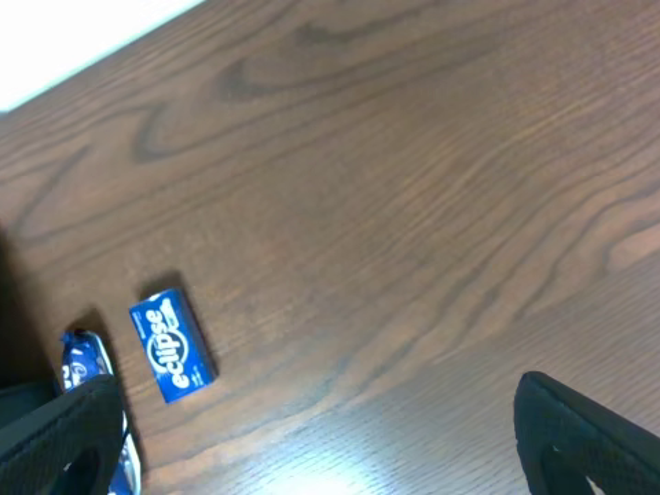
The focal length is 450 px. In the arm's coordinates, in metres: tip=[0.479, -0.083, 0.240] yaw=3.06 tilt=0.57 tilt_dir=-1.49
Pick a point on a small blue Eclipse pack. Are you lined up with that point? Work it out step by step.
Small blue Eclipse pack: pixel (161, 315)
Spot straight below the gripper: (347, 335)
Error right in the image ≈ -0.138 m
Error up in the image ≈ 0.014 m
Image right, in the arm's axes = (cos(yaw), sin(yaw)) = (cos(3.06), sin(3.06)) = (-0.997, 0.082)
Image up, in the arm's axes = (-sin(yaw), cos(yaw)) = (-0.082, -0.997)
Move = error right * image right + error up * image up = -0.138 * (-0.997, 0.082) + 0.014 * (-0.082, -0.997) = (0.136, -0.025) m
Goal = tip + move = (0.479, -0.083) + (0.136, -0.025) = (0.615, -0.108) m
Distance to move = sqrt(0.136^2 + (-0.025)^2) = 0.138 m
Lined up (within 0.02 m)? 0.138 >= 0.02, so no
